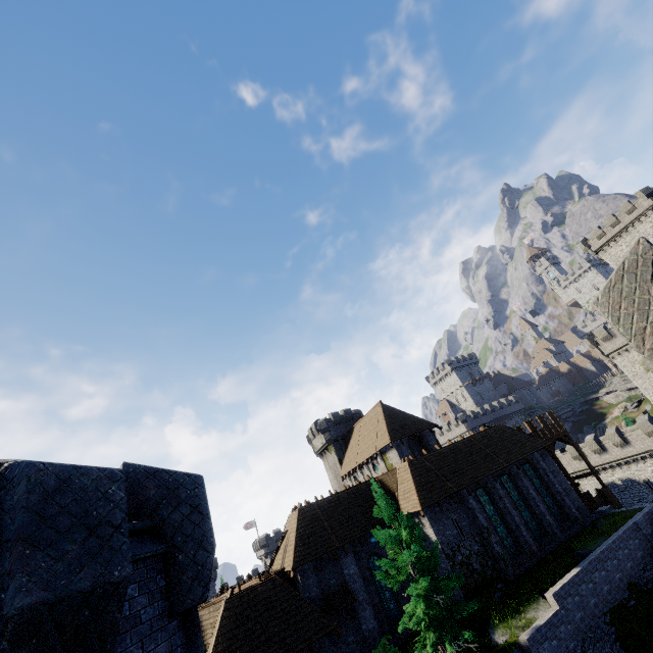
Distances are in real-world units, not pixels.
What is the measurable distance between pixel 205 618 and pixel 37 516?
22741 mm

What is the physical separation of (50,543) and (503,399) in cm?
8910

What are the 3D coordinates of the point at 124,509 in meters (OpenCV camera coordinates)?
(-2.44, 2.22, 3.95)

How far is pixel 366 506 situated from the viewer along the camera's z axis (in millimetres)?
25297

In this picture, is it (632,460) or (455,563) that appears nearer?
(455,563)

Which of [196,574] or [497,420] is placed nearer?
[196,574]

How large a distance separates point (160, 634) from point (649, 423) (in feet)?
175

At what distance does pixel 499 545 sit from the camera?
23.1 m

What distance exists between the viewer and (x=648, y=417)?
38844 mm

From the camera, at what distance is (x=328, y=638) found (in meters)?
19.5

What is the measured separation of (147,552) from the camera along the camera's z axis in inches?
179

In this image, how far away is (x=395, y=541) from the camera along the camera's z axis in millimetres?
17656

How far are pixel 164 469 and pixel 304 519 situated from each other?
71.3ft

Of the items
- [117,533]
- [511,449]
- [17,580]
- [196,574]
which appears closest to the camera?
[17,580]

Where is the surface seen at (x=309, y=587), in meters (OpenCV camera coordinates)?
(-1.07, 16.53, 20.70)

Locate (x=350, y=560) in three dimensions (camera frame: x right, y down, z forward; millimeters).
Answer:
(1636, 15980, 22281)

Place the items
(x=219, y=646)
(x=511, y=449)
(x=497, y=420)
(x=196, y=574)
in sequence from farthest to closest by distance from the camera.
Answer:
(x=497, y=420) > (x=511, y=449) > (x=219, y=646) > (x=196, y=574)

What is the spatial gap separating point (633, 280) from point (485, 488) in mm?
24916

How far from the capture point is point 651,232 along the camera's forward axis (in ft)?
165

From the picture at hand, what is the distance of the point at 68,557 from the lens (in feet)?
10.1

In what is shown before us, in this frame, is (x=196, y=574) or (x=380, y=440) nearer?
(x=196, y=574)

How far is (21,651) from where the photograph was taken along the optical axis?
2553 millimetres

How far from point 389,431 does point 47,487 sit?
36204mm
